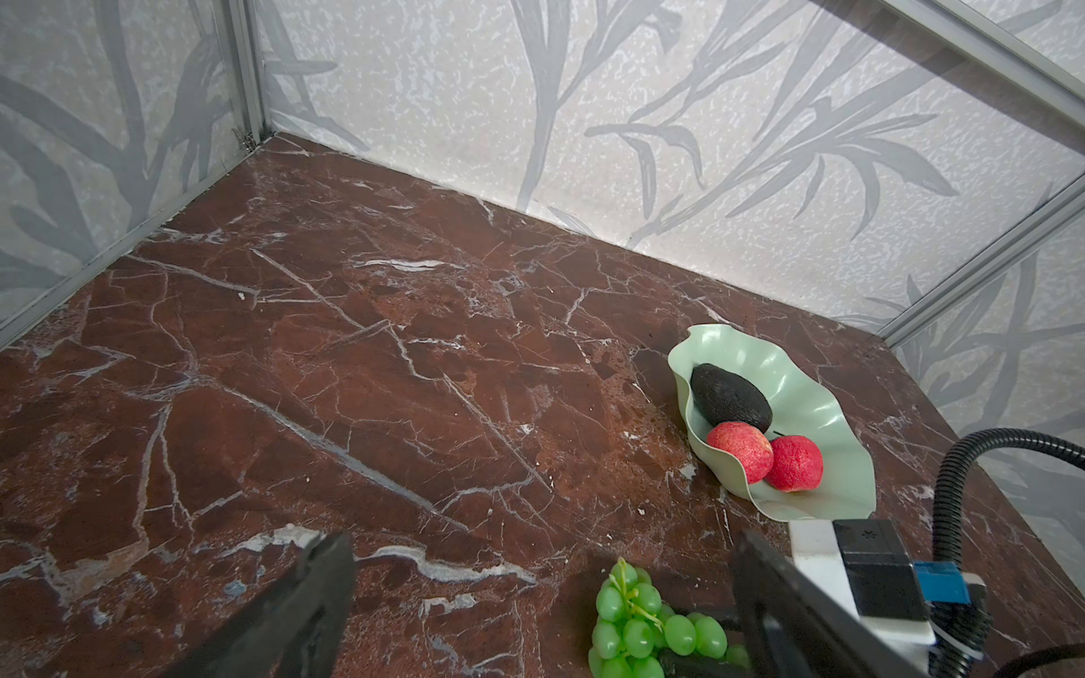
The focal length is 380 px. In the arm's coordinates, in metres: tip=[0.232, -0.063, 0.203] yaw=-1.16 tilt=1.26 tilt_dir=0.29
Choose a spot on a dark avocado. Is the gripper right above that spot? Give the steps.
Dark avocado: at (729, 399)
Spot straight below the gripper: (424, 665)
Gap right in the image: about 0.271 m
Gap up in the image: about 0.209 m
Image right, in the arm's axes = (cos(yaw), sin(yaw)) = (cos(-1.16), sin(-1.16)) = (0.399, -0.917)
Image up, in the arm's axes = (-sin(yaw), cos(yaw)) = (0.917, 0.399)
Move = gap right * image right + gap up * image up = 0.271 * (0.399, -0.917) + 0.209 * (0.917, 0.399) = (0.300, -0.165) m
Target = tip + move = (0.232, -0.063) + (0.300, -0.165) = (0.532, -0.228) m
Length of the move = sqrt(0.300^2 + (-0.165)^2) = 0.342 m
Lined up (within 0.02 m)? 0.342 >= 0.02, so no
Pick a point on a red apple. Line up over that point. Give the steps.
Red apple: at (732, 436)
Spot straight below the gripper: (424, 665)
Gap right in the image: about 0.255 m
Gap up in the image: about 0.164 m
Image right, in the arm's axes = (cos(yaw), sin(yaw)) = (cos(-1.16), sin(-1.16)) = (0.399, -0.917)
Image up, in the arm's axes = (-sin(yaw), cos(yaw)) = (0.917, 0.399)
Move = gap right * image right + gap up * image up = 0.255 * (0.399, -0.917) + 0.164 * (0.917, 0.399) = (0.252, -0.168) m
Target = tip + move = (0.232, -0.063) + (0.252, -0.168) = (0.484, -0.231) m
Length of the move = sqrt(0.252^2 + (-0.168)^2) = 0.303 m
Lined up before moving (within 0.02 m)? 0.303 >= 0.02, so no
